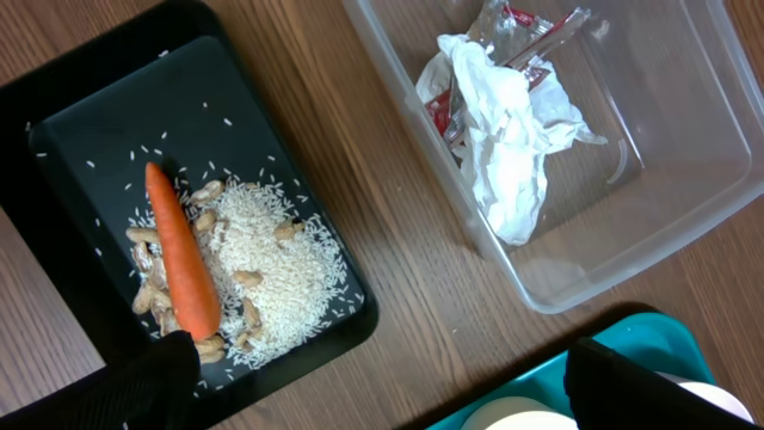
[INFO] jaw alignment to the black tray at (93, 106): 0.22 m left, 0.02 m up.
[INFO] the carrot L/R of the gripper: Left.
[INFO] tool tip to the black tray along axis: 0.23 m.
[INFO] depth of the carrot: 0.28 m.
